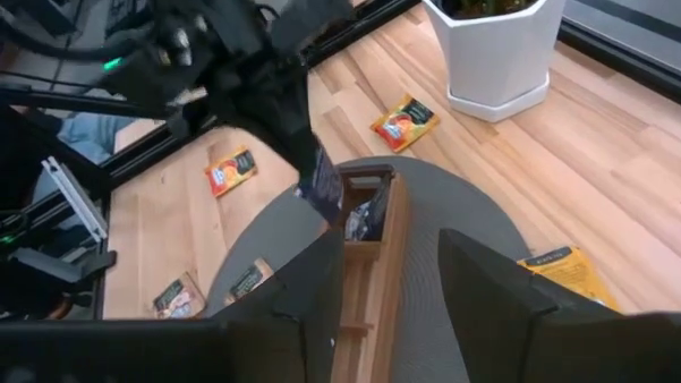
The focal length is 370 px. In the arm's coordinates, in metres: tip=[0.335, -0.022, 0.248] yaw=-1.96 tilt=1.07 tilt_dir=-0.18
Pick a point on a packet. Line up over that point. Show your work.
Packet: at (409, 121)
Going straight down, the gripper lands: below the picture
Error right in the picture ≈ -0.034 m
Error up in the picture ≈ 0.317 m
Picture right, in the arm's axes = (cos(yaw), sin(yaw)) = (cos(-1.96), sin(-1.96)) = (-0.379, -0.925)
Picture up, in the arm's axes = (-sin(yaw), cos(yaw)) = (0.925, -0.379)
Move = error right × picture right + error up × picture up = -0.034 × (-0.379, -0.925) + 0.317 × (0.925, -0.379) = (0.306, -0.089) m
Goal = tip + move = (0.335, -0.022) + (0.306, -0.089) = (0.641, -0.111) m
Length of the move = √(0.306² + (-0.089)²) = 0.319 m
Already lined up (within 0.02 m)? 0.319 ≥ 0.02, so no
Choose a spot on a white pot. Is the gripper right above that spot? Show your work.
White pot: at (496, 48)
Going straight down, the gripper lands: below the picture
Error right in the picture ≈ 0.080 m
Error up in the picture ≈ 0.279 m
Picture right, in the arm's axes = (cos(yaw), sin(yaw)) = (cos(-1.96), sin(-1.96)) = (-0.379, -0.925)
Picture up, in the arm's axes = (-sin(yaw), cos(yaw)) = (0.925, -0.379)
Move = error right × picture right + error up × picture up = 0.080 × (-0.379, -0.925) + 0.279 × (0.925, -0.379) = (0.228, -0.180) m
Goal = tip + move = (0.335, -0.022) + (0.228, -0.180) = (0.563, -0.202) m
Length of the move = √(0.228² + (-0.180)²) = 0.290 m
Lined up (within 0.02 m)? 0.290 ≥ 0.02, so no
